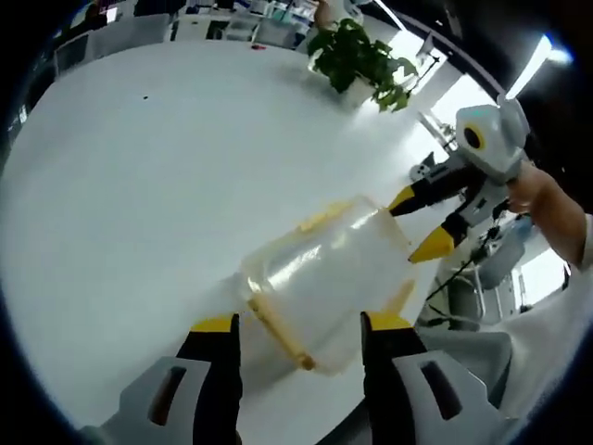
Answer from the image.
straight-line distance the surface at (x=288, y=128) to the surface at (x=344, y=133): 6 inches
the surface at (x=344, y=133) depth value: 17 inches
the surface at (x=288, y=128) depth: 13 inches
the surface at (x=429, y=310) or the surface at (x=192, y=215) in front: the surface at (x=192, y=215)
further back: the surface at (x=163, y=220) or the surface at (x=449, y=306): the surface at (x=449, y=306)
the surface at (x=224, y=132) depth estimate: 10 inches
